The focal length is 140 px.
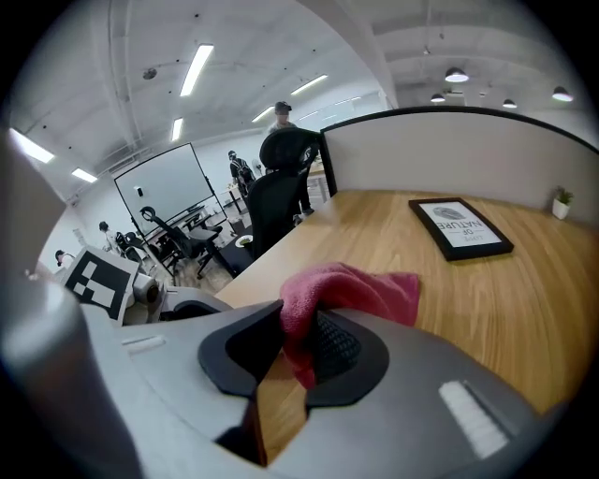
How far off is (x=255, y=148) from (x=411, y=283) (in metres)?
6.570

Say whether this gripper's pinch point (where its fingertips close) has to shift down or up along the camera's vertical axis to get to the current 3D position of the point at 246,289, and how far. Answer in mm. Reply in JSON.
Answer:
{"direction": "down", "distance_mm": 48}

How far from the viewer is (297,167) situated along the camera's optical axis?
0.552 m

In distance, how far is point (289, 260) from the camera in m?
0.276

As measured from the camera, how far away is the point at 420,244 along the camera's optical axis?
0.200 m

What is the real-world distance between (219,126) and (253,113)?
146.2 centimetres

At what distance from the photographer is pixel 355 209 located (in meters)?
0.377

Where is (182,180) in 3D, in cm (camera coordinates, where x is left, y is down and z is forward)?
(170.0, -79.4, 164.2)

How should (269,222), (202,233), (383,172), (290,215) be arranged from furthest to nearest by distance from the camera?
(290,215) > (202,233) > (269,222) > (383,172)

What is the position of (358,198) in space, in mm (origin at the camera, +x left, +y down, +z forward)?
(-194, -116, 430)

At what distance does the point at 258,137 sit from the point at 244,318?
6811 millimetres

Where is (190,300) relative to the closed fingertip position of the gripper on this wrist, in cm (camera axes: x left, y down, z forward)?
(12.7, 2.9, 3.4)

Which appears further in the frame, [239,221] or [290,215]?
[239,221]

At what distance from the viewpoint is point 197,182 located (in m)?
1.802

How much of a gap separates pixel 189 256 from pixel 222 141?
4841mm

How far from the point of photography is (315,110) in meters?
3.828

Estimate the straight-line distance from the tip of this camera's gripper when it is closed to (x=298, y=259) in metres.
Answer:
0.164

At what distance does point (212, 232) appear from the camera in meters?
0.739

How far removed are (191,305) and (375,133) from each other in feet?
1.946

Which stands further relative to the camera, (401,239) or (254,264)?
(254,264)

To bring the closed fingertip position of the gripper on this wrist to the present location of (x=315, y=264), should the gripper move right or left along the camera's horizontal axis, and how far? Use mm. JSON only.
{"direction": "right", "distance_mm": 37}

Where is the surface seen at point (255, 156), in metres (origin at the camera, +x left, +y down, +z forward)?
(1.780, -3.246, 5.334)

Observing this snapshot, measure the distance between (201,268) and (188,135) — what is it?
4.710m

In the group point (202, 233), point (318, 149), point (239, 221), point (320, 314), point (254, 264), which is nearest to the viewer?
point (320, 314)

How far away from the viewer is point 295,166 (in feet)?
1.800

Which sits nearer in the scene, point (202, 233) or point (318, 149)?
point (318, 149)

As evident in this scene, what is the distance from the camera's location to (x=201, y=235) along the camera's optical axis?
72.7cm
